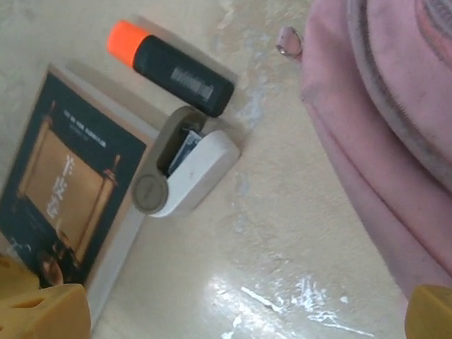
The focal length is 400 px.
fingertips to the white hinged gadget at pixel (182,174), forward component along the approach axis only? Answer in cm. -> 12.7 cm
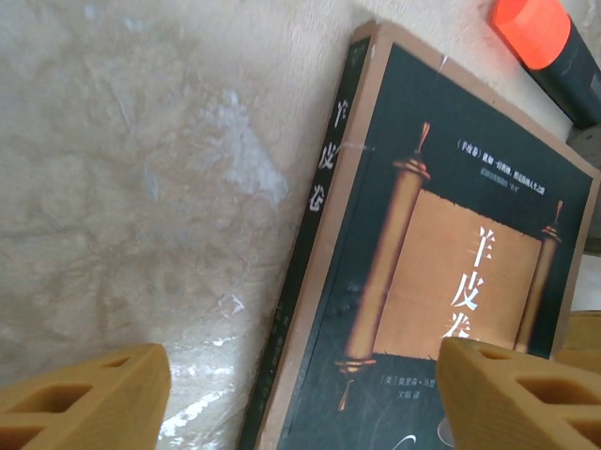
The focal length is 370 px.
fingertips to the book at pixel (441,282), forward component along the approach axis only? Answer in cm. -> 4.2 cm
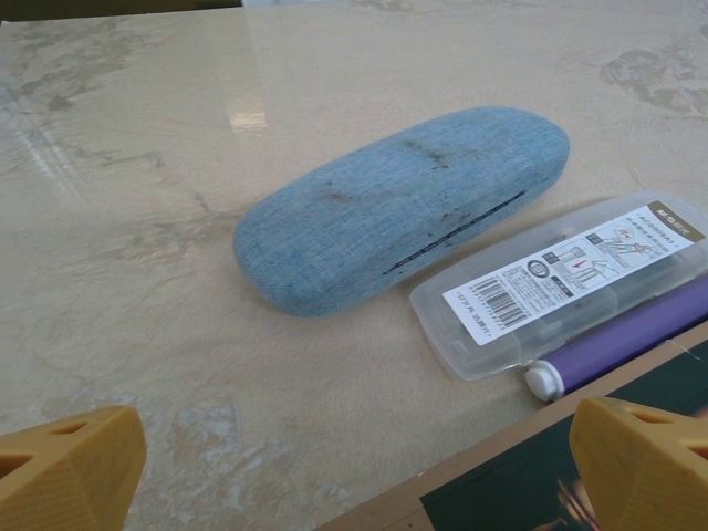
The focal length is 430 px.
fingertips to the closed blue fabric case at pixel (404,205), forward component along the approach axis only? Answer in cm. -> 8.7 cm
